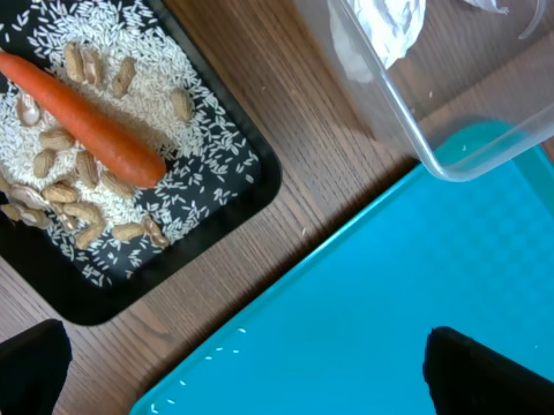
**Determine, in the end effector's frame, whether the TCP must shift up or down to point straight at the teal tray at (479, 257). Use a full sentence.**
In the gripper frame, pointing straight at the teal tray at (479, 257) requires the gripper to move down.

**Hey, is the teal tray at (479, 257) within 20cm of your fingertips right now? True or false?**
false

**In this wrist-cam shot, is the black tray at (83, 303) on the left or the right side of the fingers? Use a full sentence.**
Horizontally, the black tray at (83, 303) is offset from the gripper to the left.

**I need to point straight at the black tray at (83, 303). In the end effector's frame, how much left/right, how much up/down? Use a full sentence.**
Aligning the claw with the black tray at (83, 303) in the gripper's own frame takes 12.4cm left and 11.7cm down.

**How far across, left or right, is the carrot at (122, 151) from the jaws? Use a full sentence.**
The arm's lateral step to align the jaws with the carrot at (122, 151) is 8.2cm left.

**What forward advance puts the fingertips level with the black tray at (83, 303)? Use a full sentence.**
The forward distance from the fingertips along the gripper's pointing direction to the black tray at (83, 303) is 15.1cm.

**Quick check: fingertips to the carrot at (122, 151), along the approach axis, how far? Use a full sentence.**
In the pointing direction, the distance still to close between the jaws and the carrot at (122, 151) is 16.7cm.

